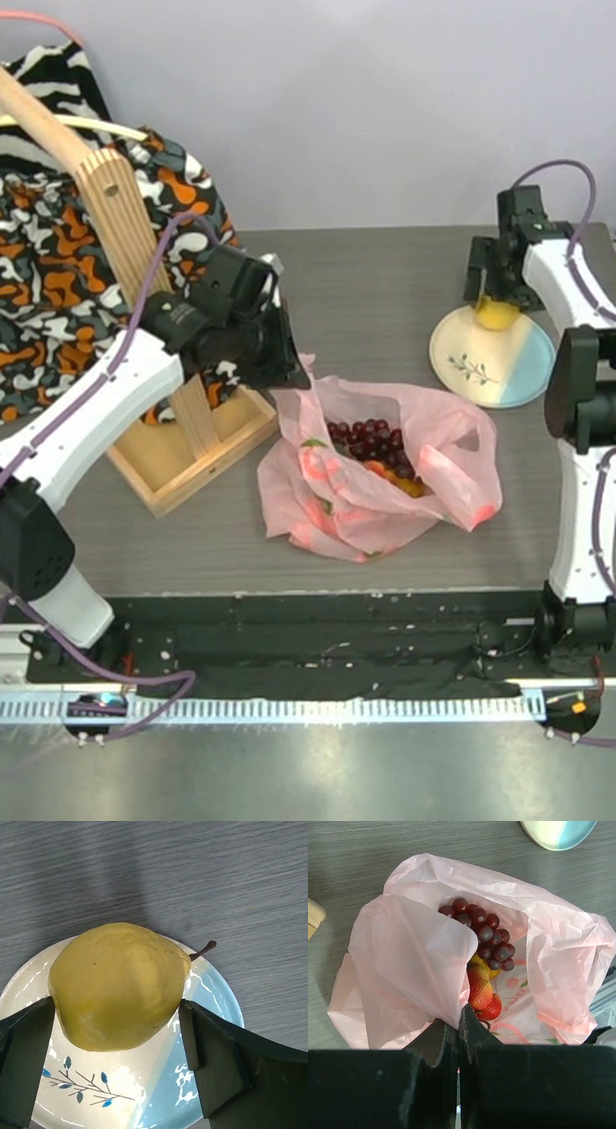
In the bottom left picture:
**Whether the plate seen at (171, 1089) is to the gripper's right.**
Yes.

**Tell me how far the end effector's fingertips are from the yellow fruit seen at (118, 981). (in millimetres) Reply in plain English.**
The separation between the fingertips and the yellow fruit seen at (118, 981) measures 30mm.

